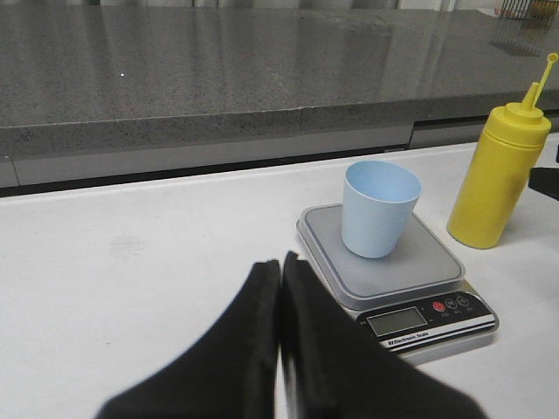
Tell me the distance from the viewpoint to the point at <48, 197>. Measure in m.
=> 0.547 m
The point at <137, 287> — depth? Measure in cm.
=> 43.9 cm
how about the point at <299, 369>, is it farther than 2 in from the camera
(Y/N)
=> Y
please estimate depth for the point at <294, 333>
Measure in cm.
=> 9.0 cm
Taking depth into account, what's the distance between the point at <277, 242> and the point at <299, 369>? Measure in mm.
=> 434 mm
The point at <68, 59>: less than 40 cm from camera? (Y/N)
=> N
